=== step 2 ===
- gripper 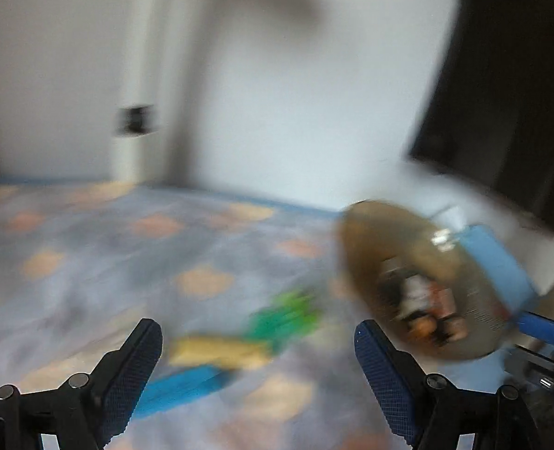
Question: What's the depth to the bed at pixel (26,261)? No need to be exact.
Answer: 23 centimeters

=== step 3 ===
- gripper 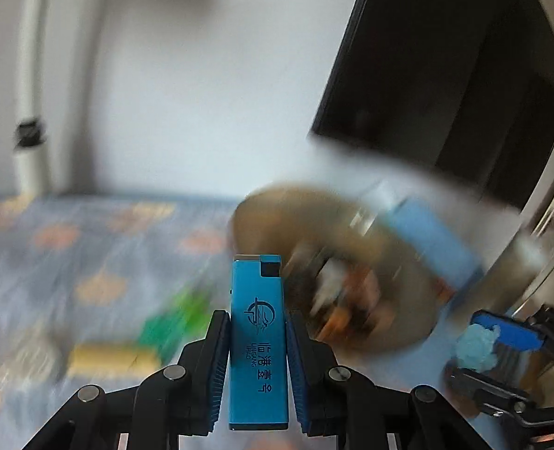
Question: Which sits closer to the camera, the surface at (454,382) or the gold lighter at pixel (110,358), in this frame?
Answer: The gold lighter at pixel (110,358)

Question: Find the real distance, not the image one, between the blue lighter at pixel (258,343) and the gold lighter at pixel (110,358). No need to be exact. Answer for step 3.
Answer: 17 centimeters

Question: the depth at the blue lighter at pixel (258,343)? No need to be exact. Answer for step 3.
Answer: 11 centimeters

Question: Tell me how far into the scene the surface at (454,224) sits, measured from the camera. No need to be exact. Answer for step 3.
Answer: 79 centimeters

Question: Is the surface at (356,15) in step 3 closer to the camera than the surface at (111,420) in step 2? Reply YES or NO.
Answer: NO

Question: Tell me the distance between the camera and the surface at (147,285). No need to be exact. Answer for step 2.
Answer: 26 centimeters

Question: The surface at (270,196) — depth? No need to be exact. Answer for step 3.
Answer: 38 centimeters

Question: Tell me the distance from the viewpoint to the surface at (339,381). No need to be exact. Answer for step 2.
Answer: 24 centimeters

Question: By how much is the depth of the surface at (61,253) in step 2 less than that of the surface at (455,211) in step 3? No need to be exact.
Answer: 51 centimeters

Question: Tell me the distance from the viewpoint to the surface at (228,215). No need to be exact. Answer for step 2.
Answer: 37 centimeters

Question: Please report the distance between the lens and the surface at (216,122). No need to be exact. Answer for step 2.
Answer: 38 centimeters

